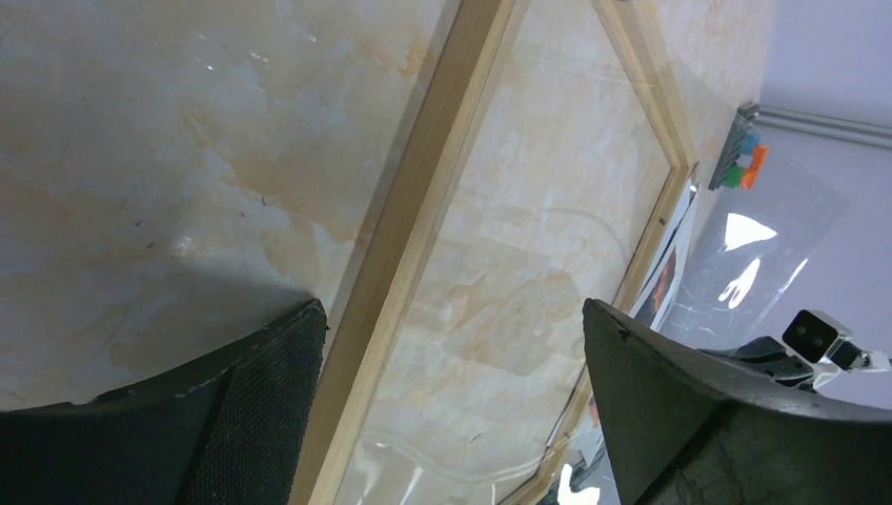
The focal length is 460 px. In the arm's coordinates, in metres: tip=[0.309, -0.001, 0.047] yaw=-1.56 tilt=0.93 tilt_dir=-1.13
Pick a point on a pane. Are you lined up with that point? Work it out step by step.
Pane: at (565, 174)
Where the gripper would land if lowered vertically: (394, 281)
Gap right in the image ≈ 0.147 m
Gap up in the image ≈ -0.003 m
Image right, in the arm's axes = (cos(yaw), sin(yaw)) = (cos(-1.56), sin(-1.56)) = (0.011, -1.000)
Image up, in the arm's axes = (-sin(yaw), cos(yaw)) = (1.000, 0.011)
Move = gap right * image right + gap up * image up = 0.147 * (0.011, -1.000) + (-0.003) * (1.000, 0.011) = (-0.001, -0.147) m
New position = tip + move = (0.309, -0.001) + (-0.001, -0.147) = (0.308, -0.148) m
Length of the move = sqrt((-0.001)^2 + (-0.147)^2) = 0.147 m
Lined up (within 0.02 m)? 0.147 >= 0.02, so no
